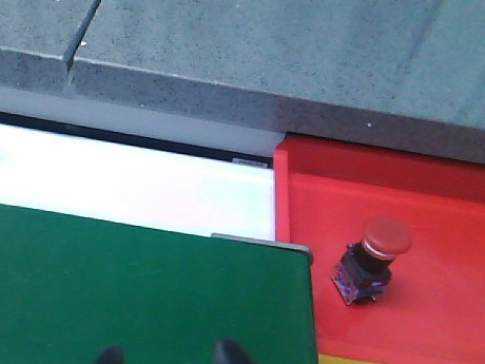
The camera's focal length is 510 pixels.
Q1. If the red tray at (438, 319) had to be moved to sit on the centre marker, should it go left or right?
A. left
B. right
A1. A

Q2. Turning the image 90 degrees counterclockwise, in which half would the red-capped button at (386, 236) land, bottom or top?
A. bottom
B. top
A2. B

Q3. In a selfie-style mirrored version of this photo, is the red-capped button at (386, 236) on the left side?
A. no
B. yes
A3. B

